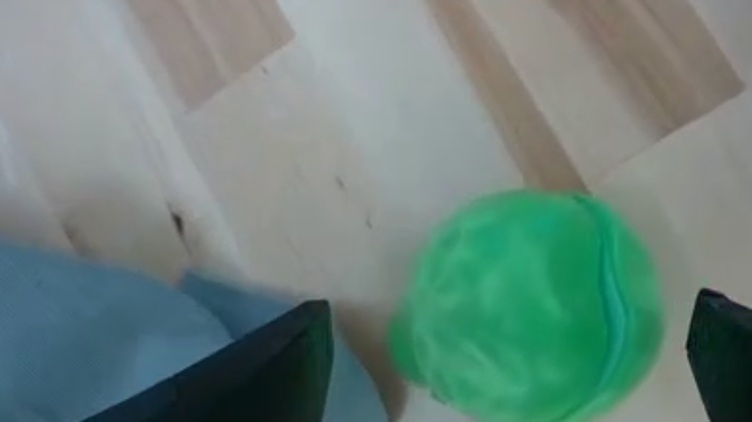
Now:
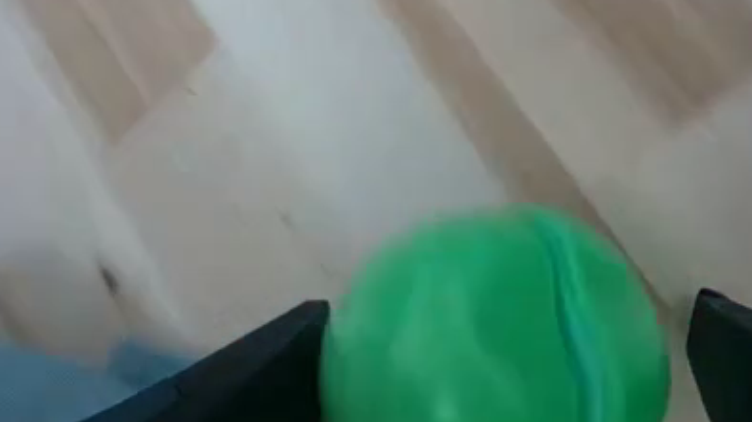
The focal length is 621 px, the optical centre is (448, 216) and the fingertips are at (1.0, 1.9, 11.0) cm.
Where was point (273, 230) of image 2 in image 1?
[329, 190]
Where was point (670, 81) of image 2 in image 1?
[658, 102]
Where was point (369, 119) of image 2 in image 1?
[416, 109]
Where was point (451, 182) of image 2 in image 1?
[478, 165]
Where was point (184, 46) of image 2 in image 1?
[263, 34]
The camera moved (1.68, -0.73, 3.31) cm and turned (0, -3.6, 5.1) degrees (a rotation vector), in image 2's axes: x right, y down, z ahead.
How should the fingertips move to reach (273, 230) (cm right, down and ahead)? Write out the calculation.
Same point in image 1: (329, 190)
Lens distortion: small
Without the rotation = (329, 190) rotated by (0, 3.6, -5.1) degrees = (367, 199)
Parallax in x = 367 - 273 = 94 px
Pixels from centre = 367 - 448 = -81 px
Depth = (focal length * move right - pixels from centre * move ahead) / parallax = (621 * 1.68 - (-81) * 3.31) / 94 = (1043.28 - (-268.11)) / 94 = 1311.39 / 94 = 14.0 cm
Right of the camera = (x - centre x) * depth / focal length = (273 - 448) * 14.0 / 621 = -3.9 cm
Down from the camera = (y - centre y) * depth / focal length = (230 - 216) * 14.0 / 621 = 0.3 cm
Offset = (right, down, depth) - fingertips = (-3.9, 0.3, 14.0) - (1.0, 1.9, 11.0) = (-4.9, -1.6, 3.0) cm
Would closing now pinch that exact spot? no
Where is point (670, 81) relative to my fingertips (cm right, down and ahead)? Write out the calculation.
Same point in image 1: (658, 102)
Lens distortion: small
Without the rotation = (658, 102) rotated by (0, 3.6, -5.1) degrees = (691, 79)
Parallax in x = 691 - 670 = 21 px
Pixels from centre = 691 - 448 = 243 px
Depth = (focal length * move right - pixels from centre * move ahead) / parallax = (621 * 1.68 - 243 * 3.31) / 21 = (1043.28 - 804.33) / 21 = 238.95 / 21 = 11.4 cm
Right of the camera = (x - centre x) * depth / focal length = (670 - 448) * 11.4 / 621 = 4.1 cm
Down from the camera = (y - centre y) * depth / focal length = (81 - 216) * 11.4 / 621 = -2.5 cm
Offset = (right, down, depth) - fingertips = (4.1, -2.5, 11.4) - (1.0, 1.9, 11.0) = (3.1, -4.4, 0.4) cm
Would closing now pinch that exact spot? no
